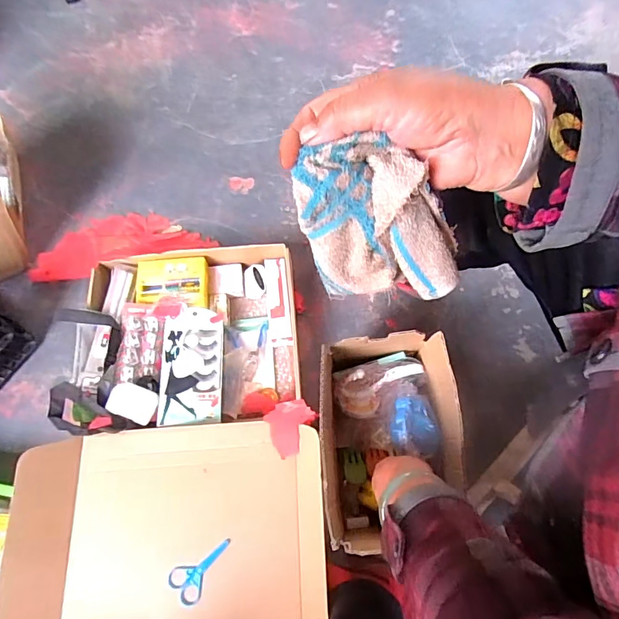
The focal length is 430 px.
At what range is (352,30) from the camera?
100.8cm

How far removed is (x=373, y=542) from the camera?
46.2cm

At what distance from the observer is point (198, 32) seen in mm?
1049

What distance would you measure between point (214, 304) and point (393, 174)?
55.6 cm

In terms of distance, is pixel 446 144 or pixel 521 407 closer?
pixel 446 144

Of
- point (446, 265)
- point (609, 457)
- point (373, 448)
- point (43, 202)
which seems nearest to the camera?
point (609, 457)

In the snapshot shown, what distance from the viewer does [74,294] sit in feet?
2.859

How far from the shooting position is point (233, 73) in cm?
99.8

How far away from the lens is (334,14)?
3.395 feet

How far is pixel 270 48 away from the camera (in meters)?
1.002

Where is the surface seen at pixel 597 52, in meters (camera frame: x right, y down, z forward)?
(0.655, -0.582, 0.924)

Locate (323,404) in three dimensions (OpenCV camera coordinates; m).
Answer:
(0.019, 0.111, 0.513)

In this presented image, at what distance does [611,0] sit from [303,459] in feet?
4.140

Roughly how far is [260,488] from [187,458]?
4.52 inches

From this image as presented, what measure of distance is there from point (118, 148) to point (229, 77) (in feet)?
0.986

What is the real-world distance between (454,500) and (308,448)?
0.903 ft

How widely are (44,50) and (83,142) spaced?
13.20 inches

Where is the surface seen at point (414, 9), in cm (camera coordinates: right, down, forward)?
(25.6, -72.5, 101.2)

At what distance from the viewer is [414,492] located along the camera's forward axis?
39.8cm

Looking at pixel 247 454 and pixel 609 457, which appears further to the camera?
pixel 247 454

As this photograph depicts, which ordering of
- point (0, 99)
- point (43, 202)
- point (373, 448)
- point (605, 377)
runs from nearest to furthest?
point (605, 377)
point (373, 448)
point (43, 202)
point (0, 99)

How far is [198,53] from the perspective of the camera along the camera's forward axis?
1027 mm

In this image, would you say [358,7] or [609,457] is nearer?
[609,457]
